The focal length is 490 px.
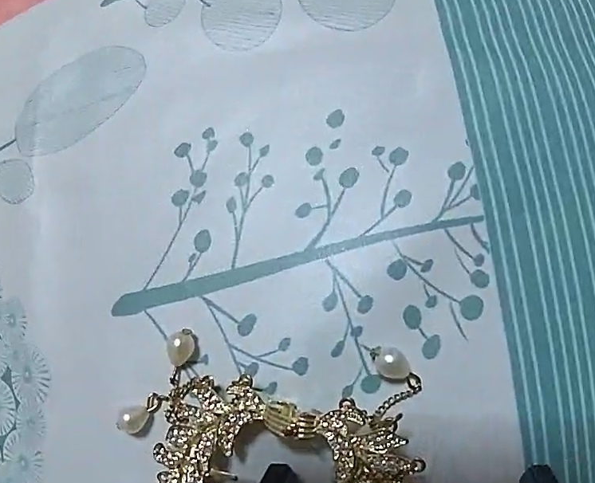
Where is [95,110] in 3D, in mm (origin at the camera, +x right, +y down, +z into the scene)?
(-69, -46, 152)

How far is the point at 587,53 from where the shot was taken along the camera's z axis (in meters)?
0.136

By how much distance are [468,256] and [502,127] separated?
0.136 feet

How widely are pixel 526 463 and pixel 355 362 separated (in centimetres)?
5.4

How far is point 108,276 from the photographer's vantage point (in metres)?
0.138

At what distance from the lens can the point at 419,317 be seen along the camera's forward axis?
0.405ft

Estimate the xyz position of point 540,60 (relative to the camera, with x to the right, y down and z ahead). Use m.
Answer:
(0.072, -0.062, 0.137)

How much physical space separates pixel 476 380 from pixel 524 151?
68mm

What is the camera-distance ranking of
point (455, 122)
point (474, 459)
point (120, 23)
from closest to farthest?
point (474, 459), point (455, 122), point (120, 23)

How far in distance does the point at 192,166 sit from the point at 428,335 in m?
0.082

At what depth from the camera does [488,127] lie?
0.437 ft

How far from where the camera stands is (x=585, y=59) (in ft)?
0.443

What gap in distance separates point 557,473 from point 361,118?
11.5 centimetres

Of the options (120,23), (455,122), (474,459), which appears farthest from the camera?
(120,23)

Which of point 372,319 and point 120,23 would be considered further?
point 120,23

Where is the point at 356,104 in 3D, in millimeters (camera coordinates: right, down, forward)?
(16, -41, 139)

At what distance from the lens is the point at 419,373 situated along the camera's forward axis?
0.394 feet

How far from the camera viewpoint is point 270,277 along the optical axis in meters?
0.131

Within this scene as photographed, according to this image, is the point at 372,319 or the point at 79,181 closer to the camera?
the point at 372,319

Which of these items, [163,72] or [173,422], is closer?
[173,422]

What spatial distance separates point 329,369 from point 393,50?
0.097m

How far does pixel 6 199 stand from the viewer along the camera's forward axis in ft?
0.494

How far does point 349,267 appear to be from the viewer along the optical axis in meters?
0.129
